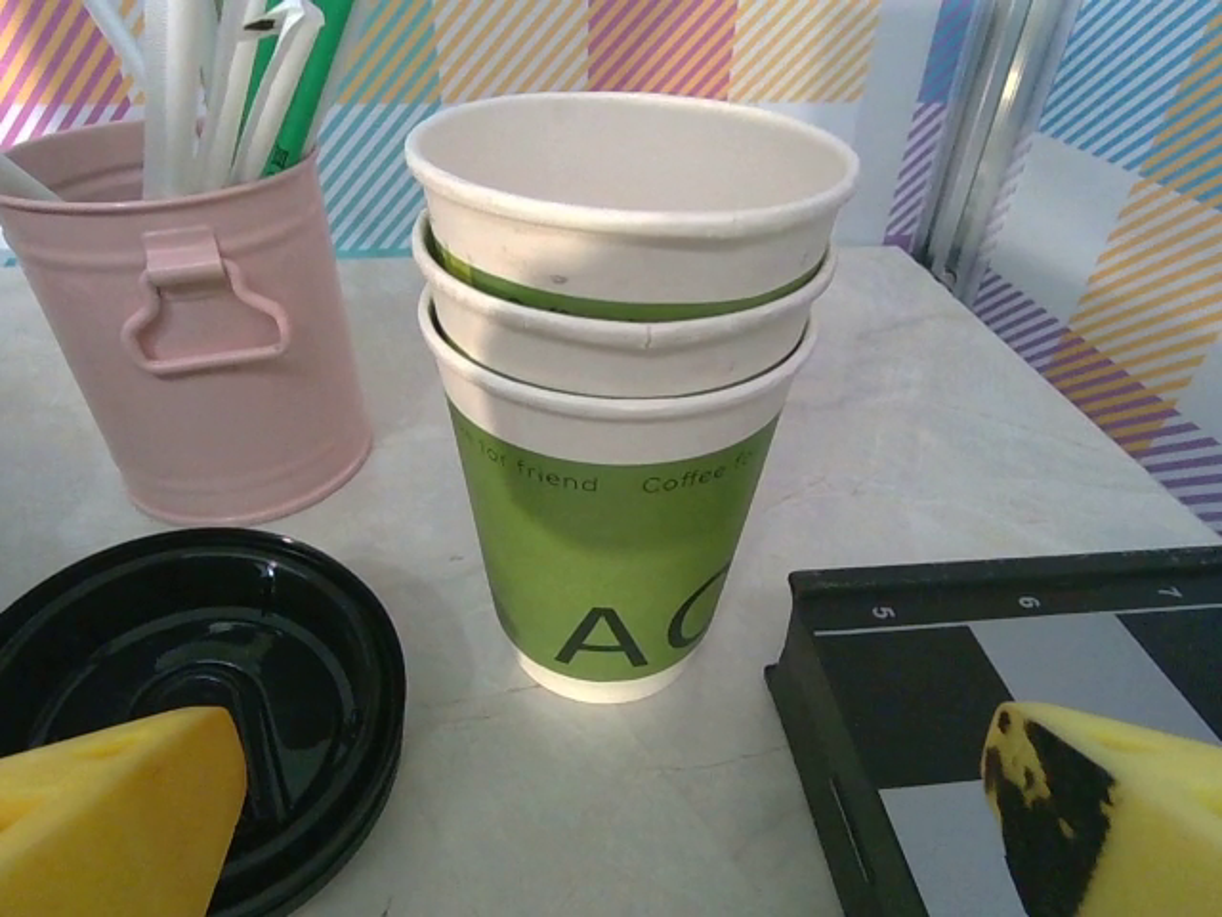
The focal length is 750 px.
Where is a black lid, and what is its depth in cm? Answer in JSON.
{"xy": [243, 621], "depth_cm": 19.4}
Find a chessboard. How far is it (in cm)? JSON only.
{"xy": [902, 658], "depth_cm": 17.9}
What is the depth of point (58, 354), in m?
0.36
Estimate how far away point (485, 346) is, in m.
0.14
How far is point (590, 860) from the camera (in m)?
0.18
